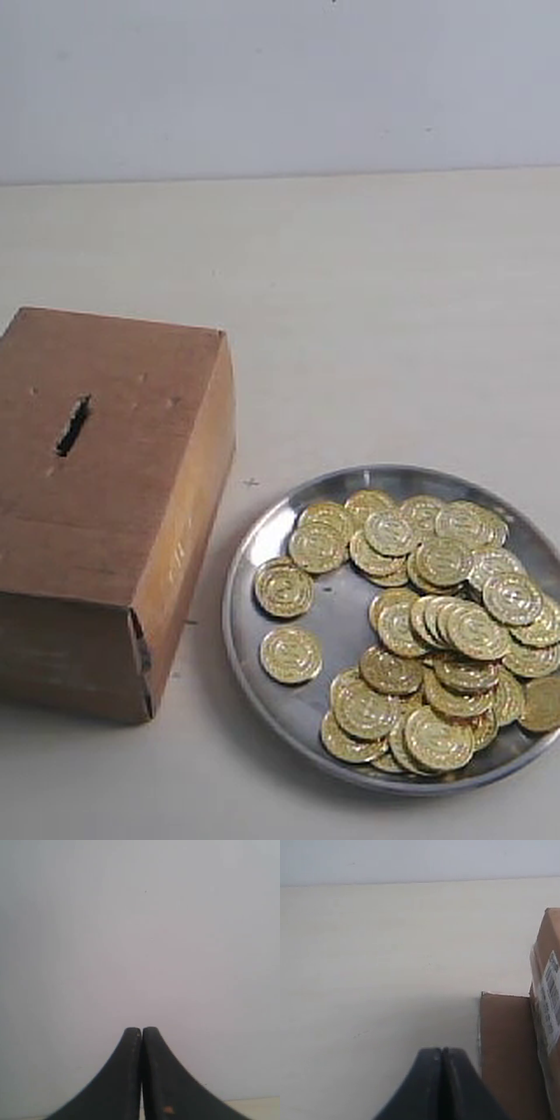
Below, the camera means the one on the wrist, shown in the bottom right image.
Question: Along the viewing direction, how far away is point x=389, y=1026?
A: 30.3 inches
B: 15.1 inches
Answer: B

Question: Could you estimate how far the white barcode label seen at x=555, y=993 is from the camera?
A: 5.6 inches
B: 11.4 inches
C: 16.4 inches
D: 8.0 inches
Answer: B

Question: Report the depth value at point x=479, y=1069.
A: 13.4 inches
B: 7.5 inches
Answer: A

